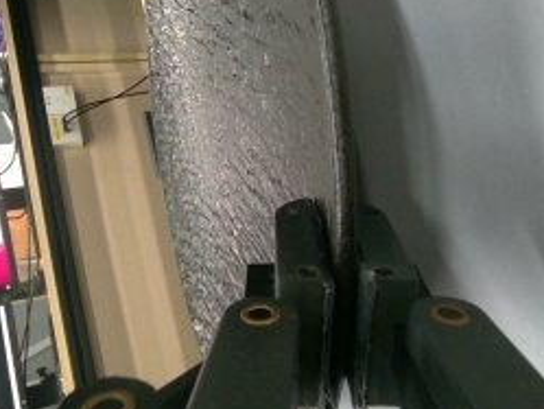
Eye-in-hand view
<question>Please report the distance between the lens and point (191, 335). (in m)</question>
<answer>around 1.237 m</answer>
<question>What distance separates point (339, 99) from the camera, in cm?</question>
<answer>around 8.8 cm</answer>
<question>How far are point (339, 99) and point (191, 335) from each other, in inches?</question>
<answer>around 48.2 in</answer>
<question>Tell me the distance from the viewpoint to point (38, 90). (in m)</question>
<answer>around 0.993 m</answer>
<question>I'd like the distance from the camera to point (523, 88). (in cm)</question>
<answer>around 8.4 cm</answer>
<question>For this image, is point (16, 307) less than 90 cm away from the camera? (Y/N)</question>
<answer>N</answer>
